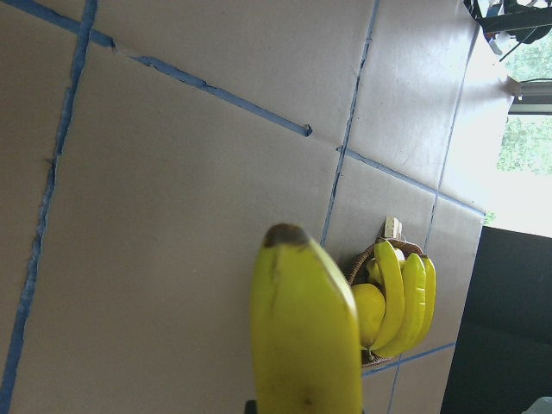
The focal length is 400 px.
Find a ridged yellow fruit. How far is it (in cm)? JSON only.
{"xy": [305, 340], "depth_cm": 13.7}
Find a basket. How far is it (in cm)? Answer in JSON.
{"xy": [357, 275], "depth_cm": 65.2}
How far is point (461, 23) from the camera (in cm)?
86.1
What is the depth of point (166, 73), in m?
0.38
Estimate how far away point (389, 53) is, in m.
0.67
